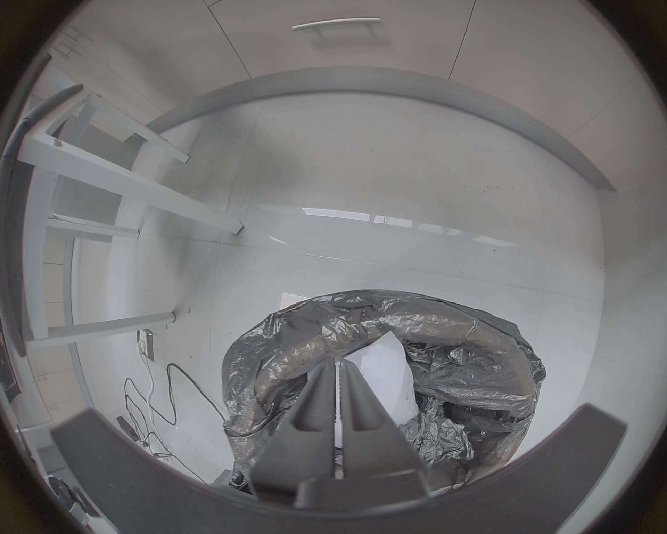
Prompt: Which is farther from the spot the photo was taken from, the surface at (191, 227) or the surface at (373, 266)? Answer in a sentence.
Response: Of the surface at (191, 227) and the surface at (373, 266), the one with the larger depth is the surface at (191, 227).

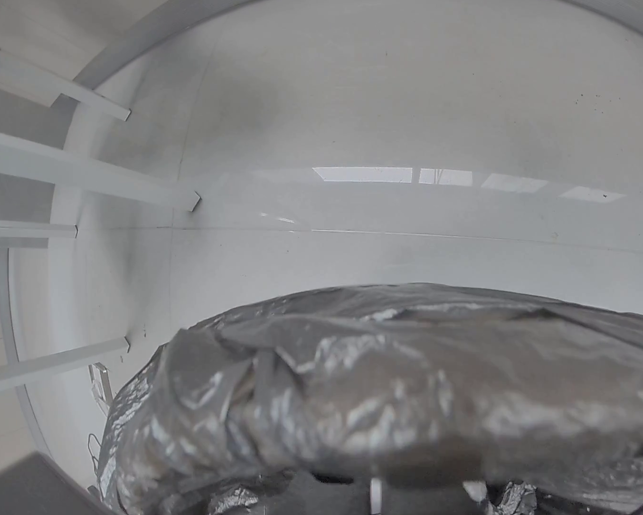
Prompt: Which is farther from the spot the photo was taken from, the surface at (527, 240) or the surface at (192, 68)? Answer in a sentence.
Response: Of the surface at (527, 240) and the surface at (192, 68), the one with the larger depth is the surface at (192, 68).

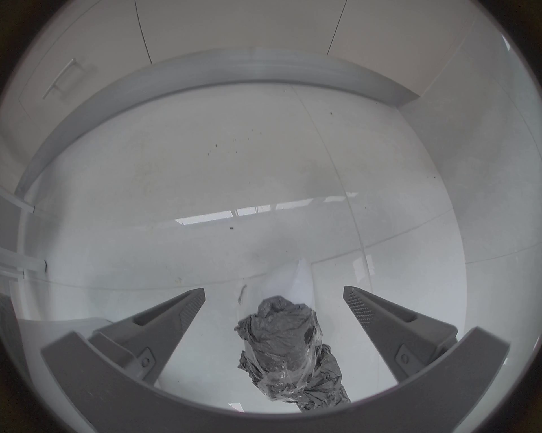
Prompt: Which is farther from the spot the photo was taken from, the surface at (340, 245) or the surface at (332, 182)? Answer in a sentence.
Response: Of the surface at (340, 245) and the surface at (332, 182), the one with the larger depth is the surface at (332, 182).

